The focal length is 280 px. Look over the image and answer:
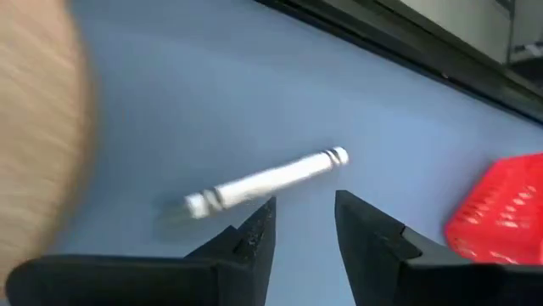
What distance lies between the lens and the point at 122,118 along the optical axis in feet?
0.302

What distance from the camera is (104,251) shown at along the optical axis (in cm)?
9.1

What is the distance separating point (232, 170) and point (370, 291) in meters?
0.065

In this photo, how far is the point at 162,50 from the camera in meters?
0.097

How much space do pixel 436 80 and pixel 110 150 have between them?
0.183m

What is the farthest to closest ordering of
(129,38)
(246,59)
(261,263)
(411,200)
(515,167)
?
(515,167) → (411,200) → (246,59) → (129,38) → (261,263)

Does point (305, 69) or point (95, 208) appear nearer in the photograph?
point (95, 208)

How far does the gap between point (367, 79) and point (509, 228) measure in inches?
5.01

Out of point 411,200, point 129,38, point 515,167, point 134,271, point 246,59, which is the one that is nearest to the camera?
point 134,271

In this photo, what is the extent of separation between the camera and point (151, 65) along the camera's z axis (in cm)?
9.6

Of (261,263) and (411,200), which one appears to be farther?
(411,200)

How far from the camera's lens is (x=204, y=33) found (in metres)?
0.104

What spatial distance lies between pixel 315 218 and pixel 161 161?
0.074m

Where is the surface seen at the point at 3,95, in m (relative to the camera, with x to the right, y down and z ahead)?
(-0.061, -0.014, 0.061)

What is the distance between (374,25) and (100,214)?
136 mm

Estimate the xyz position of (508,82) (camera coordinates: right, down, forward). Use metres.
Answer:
(0.166, -0.052, 0.193)

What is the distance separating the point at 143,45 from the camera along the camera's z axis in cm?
9.4

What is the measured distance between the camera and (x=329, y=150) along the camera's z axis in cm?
13.5

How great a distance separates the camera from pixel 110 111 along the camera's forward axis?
90mm

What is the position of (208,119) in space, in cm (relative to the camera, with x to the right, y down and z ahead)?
(-2.5, -1.4, 10.6)

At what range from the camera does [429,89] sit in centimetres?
17.2

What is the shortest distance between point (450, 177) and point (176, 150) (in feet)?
0.589

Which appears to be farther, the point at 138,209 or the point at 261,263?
the point at 138,209
